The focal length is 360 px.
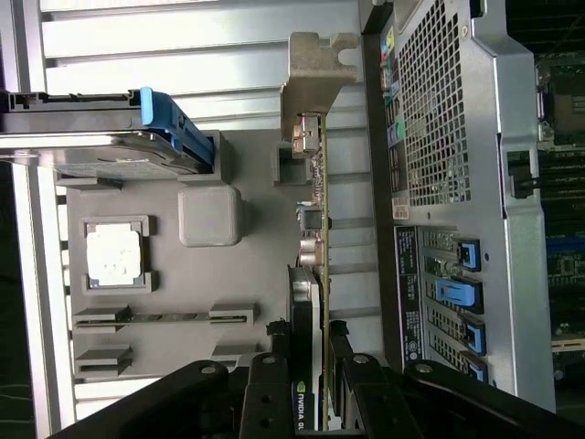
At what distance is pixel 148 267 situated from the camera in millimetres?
307

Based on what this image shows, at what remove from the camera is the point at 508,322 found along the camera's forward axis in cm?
15.1

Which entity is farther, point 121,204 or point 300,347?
point 121,204

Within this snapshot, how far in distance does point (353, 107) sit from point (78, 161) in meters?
0.22

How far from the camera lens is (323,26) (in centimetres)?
31.3

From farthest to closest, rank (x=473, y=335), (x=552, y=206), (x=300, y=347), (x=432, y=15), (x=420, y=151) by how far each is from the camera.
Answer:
(x=552, y=206)
(x=420, y=151)
(x=432, y=15)
(x=473, y=335)
(x=300, y=347)

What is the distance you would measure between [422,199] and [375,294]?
114mm

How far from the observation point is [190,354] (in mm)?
312

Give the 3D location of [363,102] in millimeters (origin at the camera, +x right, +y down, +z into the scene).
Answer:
(63, -106, 315)

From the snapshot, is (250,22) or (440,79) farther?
(250,22)

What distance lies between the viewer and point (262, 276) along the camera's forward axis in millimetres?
313

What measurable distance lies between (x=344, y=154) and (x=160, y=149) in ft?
0.57

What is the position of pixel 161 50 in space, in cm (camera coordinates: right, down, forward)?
(-11.4, -15.2, 31.2)

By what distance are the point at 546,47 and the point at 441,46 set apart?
172mm

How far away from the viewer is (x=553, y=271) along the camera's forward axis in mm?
301

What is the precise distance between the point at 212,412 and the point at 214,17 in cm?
32.0

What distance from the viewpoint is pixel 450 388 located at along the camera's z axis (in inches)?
3.64

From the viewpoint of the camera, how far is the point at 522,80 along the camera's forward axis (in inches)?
5.79

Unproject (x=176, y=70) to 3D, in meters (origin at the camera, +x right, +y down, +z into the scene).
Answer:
(-0.101, -0.135, 0.314)

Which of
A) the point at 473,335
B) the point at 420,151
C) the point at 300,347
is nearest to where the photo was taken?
the point at 300,347

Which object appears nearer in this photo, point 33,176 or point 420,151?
point 420,151

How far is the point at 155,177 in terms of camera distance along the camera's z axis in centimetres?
29.1
